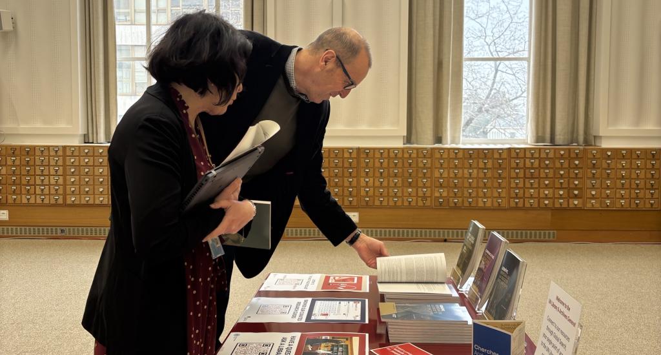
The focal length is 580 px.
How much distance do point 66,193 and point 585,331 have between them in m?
5.33

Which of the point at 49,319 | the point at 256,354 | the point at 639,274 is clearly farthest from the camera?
the point at 639,274

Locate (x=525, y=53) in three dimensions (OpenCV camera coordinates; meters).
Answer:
(2.30, -1.46, 6.88)

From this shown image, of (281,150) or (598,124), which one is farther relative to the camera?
(598,124)

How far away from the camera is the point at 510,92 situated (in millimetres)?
6922

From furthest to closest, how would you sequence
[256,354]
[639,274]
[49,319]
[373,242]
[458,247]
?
1. [458,247]
2. [639,274]
3. [49,319]
4. [373,242]
5. [256,354]

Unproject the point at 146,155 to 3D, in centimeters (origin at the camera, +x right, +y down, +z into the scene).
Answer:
(-39, -5, 122)

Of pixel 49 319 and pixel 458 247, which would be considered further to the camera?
pixel 458 247

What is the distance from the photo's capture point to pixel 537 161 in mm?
6188

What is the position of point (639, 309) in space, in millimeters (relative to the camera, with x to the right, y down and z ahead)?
(2117, 905, 3992)

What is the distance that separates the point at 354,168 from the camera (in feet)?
20.6

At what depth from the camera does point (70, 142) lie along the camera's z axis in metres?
6.66

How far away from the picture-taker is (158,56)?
1312 millimetres

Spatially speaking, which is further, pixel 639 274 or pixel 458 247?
pixel 458 247

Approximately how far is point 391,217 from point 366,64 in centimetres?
419

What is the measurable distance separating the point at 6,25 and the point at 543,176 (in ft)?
20.1

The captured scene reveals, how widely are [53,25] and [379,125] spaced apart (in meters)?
3.84

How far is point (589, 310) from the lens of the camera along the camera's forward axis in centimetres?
400

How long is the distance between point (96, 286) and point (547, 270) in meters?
4.41

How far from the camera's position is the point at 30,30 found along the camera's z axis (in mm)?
6582

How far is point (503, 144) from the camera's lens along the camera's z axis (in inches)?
269

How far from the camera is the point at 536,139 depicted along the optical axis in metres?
6.60

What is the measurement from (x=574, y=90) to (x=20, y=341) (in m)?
5.90
